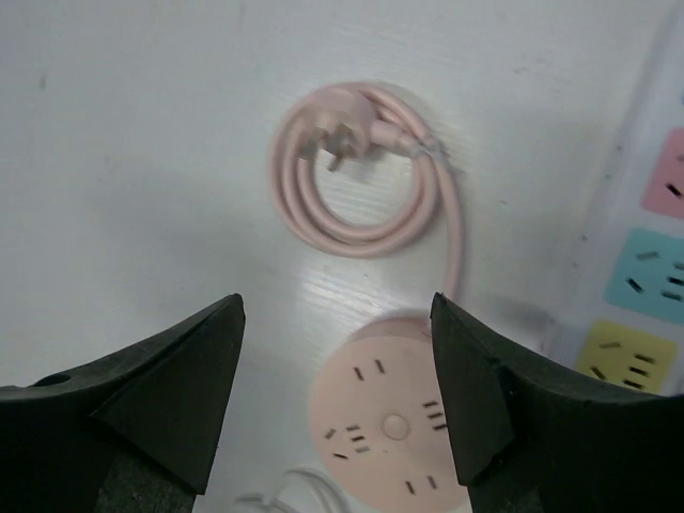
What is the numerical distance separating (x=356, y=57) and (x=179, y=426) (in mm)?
204

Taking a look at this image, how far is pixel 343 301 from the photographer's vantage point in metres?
0.249

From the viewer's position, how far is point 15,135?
0.312 m

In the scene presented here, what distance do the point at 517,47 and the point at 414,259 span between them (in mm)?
118

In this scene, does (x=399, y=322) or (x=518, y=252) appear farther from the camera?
(x=399, y=322)

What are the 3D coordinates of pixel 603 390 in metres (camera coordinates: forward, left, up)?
(0.068, -0.041, -0.022)

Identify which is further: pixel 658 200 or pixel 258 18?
pixel 258 18

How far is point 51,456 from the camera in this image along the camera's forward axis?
5.8 cm

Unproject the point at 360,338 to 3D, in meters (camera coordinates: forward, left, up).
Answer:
(0.222, -0.005, -0.044)

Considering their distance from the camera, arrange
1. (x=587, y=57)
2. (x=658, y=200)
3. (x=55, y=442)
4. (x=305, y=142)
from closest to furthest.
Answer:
(x=55, y=442) < (x=658, y=200) < (x=587, y=57) < (x=305, y=142)

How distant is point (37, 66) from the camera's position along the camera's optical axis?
0.298m

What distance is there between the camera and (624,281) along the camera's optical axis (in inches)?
6.99

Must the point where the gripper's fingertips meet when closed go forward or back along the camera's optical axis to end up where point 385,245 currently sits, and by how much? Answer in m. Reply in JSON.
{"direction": "forward", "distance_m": 0.081}

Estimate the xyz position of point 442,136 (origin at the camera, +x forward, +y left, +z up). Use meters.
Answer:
(0.221, -0.049, 0.062)

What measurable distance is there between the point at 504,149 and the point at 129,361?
0.193 meters

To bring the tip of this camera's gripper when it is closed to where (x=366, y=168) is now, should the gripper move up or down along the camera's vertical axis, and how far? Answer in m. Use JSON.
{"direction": "up", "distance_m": 0.067}

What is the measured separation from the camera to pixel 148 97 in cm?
27.3

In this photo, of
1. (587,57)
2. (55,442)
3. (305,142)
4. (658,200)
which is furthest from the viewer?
(305,142)

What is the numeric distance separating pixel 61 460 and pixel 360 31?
9.08 inches

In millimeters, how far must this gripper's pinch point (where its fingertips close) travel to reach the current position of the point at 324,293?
103

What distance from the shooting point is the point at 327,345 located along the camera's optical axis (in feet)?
0.838

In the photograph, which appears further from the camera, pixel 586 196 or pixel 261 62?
pixel 261 62

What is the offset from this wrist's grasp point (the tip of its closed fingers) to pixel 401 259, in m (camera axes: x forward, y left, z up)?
(0.086, -0.034, 0.016)

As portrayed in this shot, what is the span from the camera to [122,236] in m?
0.293

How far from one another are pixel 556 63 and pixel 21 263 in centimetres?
39.2

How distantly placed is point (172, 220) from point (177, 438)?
0.210 meters

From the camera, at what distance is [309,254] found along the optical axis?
0.252 metres
